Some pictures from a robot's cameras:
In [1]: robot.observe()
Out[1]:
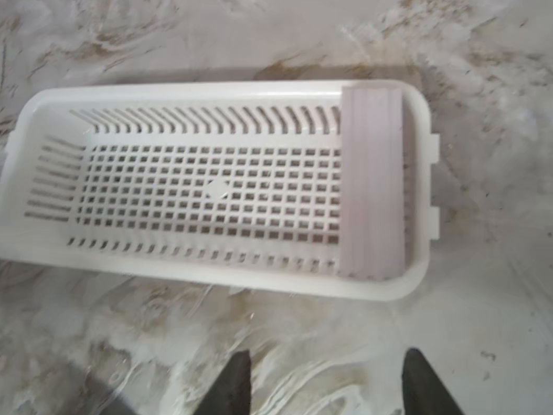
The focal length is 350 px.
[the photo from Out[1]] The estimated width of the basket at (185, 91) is 108 millimeters.
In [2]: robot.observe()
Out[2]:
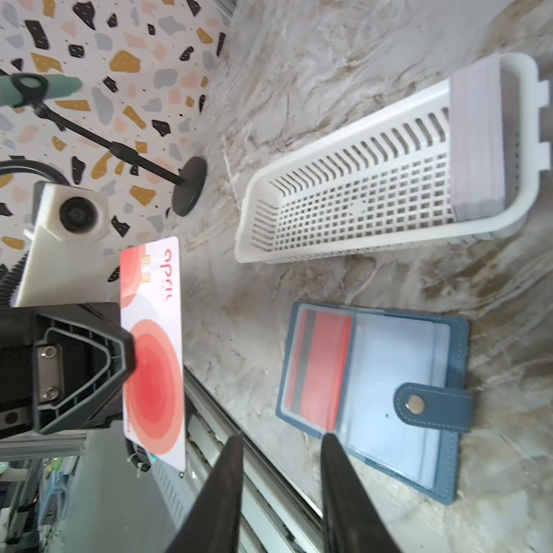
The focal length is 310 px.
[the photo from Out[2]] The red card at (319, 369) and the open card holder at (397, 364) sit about 68 millimeters from each other.
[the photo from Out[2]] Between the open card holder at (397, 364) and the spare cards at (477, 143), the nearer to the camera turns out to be the spare cards.
